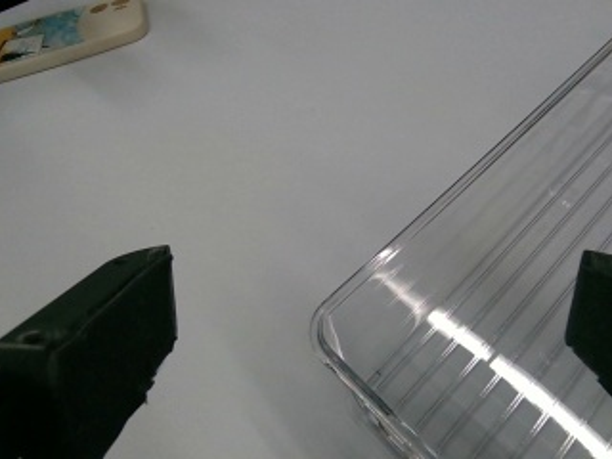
**The surface at (x=6, y=297) to the surface at (x=364, y=437), how far? Report lengths in millimeters. Format: JSON**
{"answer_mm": 209}

**Work out how far the surface at (x=209, y=165) is from the camera's viewpoint. Report lengths in millimeters. Format: JSON**
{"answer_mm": 263}

**Where along the depth axis is the surface at (x=291, y=174), counting from the camera? Report lengths in millimeters. Format: JSON**
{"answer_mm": 244}

**What's the range from the camera to the surface at (x=438, y=261)? Report lengths in millimeters. Format: JSON**
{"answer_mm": 192}

**Along the viewing direction, how far away is the surface at (x=364, y=437)? Report lengths in millimeters. Format: JSON**
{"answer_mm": 157}

**Estimate the camera's range to the surface at (x=153, y=178). Report lengths in millimeters. Format: JSON**
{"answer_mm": 268}

**Next: the surface at (x=6, y=297) or the surface at (x=427, y=377), which is closer to the camera? Format: JSON**
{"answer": "surface at (x=427, y=377)"}

